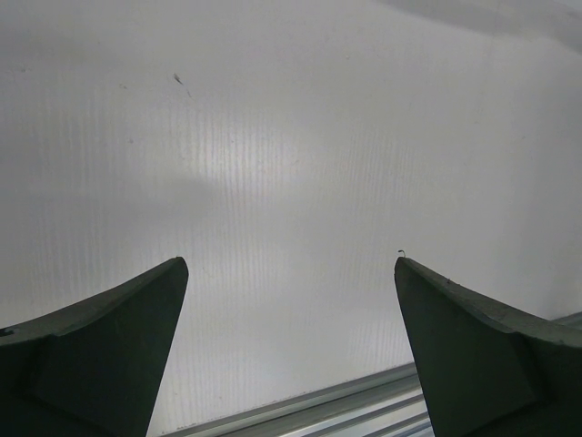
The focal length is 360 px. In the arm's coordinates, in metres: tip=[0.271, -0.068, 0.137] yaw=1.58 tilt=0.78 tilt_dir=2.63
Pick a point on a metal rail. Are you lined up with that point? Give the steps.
Metal rail: at (346, 405)
Going straight down, the gripper lands at: (214, 213)
Offset right in the image ≈ 0.129 m
Offset up in the image ≈ -0.219 m
Image right, in the arm's axes = (cos(yaw), sin(yaw)) = (cos(1.58), sin(1.58)) = (-0.009, 1.000)
Image up, in the arm's axes = (-sin(yaw), cos(yaw)) = (-1.000, -0.009)
Move = offset right × image right + offset up × image up = 0.129 × (-0.009, 1.000) + (-0.219) × (-1.000, -0.009) = (0.218, 0.131) m
Target = tip + move = (0.271, -0.068) + (0.218, 0.131) = (0.489, 0.063) m
Length of the move = √(0.218² + 0.131²) = 0.254 m
Lined up (within 0.02 m)? 0.254 ≥ 0.02, so no
